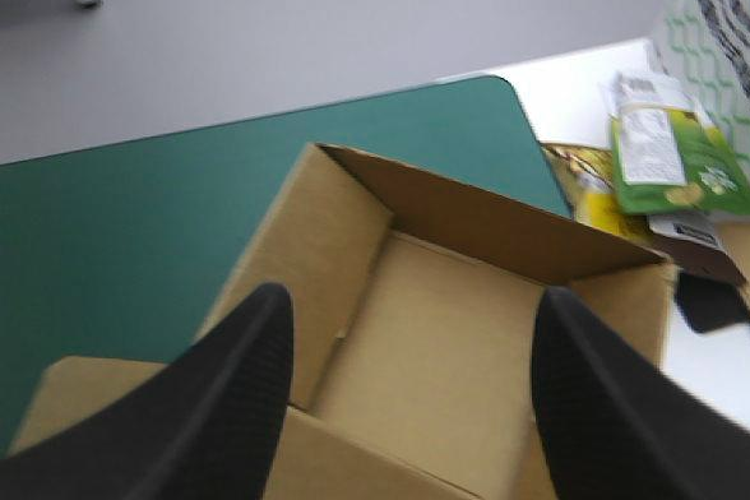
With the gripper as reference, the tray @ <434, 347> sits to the right.
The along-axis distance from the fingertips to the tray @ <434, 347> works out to 33.9 cm.
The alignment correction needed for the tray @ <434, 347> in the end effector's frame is 2.1 cm right and 25.9 cm down.
